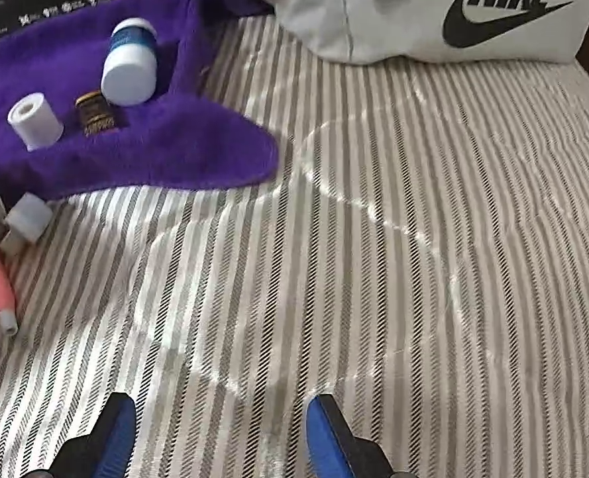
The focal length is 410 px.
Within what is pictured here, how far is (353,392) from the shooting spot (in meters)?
0.15

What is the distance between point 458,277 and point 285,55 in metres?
0.20

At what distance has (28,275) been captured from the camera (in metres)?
0.18

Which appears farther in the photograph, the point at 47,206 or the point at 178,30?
the point at 178,30

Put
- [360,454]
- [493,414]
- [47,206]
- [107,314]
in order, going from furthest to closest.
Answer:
[47,206] > [107,314] > [493,414] > [360,454]

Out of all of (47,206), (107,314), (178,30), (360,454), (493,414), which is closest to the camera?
(360,454)

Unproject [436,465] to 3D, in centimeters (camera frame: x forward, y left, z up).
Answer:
(13.5, -6.0, -8.5)

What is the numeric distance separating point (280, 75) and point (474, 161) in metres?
0.14

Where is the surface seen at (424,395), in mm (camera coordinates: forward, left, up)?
(151, -55, -61)

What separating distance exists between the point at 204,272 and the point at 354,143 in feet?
0.37

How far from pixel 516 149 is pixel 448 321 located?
0.14 metres

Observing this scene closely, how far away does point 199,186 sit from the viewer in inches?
8.13

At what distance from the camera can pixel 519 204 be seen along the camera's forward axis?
207mm

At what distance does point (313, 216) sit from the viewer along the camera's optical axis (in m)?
0.20

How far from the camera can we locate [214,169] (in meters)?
0.20

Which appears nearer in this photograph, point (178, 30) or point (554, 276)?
point (554, 276)

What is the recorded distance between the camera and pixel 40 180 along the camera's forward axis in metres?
0.20

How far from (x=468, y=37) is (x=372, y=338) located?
223 millimetres

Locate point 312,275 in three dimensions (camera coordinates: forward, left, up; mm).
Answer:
(182, -8, -16)

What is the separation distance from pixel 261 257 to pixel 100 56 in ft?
0.81

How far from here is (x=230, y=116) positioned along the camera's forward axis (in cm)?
20.2

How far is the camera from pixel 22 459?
130mm

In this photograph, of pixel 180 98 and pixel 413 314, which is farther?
pixel 180 98
